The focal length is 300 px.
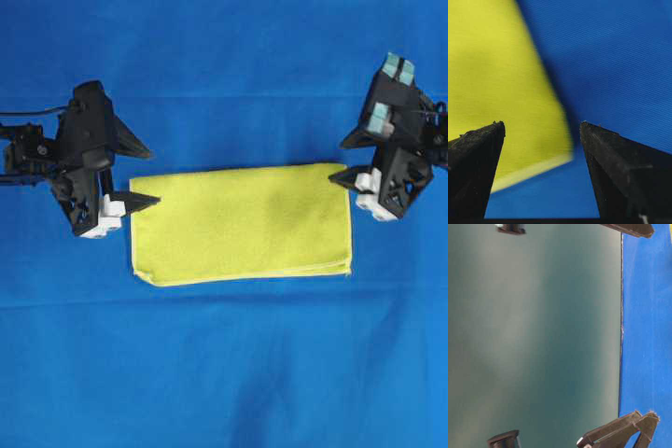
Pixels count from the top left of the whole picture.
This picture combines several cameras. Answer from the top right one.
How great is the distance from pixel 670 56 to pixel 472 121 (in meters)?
0.16

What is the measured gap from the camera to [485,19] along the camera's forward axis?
23.4 cm

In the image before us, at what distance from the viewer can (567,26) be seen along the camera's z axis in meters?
0.24

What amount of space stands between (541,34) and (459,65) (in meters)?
0.07

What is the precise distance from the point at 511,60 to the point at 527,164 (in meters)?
0.08

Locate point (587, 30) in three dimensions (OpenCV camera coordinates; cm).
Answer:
(2.2, -6.4, 24.2)

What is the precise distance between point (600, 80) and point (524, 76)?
58 mm

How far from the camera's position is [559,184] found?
225mm

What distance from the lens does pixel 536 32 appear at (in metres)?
0.24

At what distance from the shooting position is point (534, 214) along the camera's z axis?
8.75 inches

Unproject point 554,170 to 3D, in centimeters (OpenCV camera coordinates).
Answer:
(-0.4, 4.4, 22.7)

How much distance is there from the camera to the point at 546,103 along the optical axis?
225mm

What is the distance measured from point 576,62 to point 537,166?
0.09 m

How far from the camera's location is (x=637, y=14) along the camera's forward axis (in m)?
0.24

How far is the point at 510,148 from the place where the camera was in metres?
0.22

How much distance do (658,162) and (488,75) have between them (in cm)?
16.5

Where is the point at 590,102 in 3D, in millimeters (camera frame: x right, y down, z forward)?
(23, -7, 232)

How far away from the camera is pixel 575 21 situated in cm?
24.3
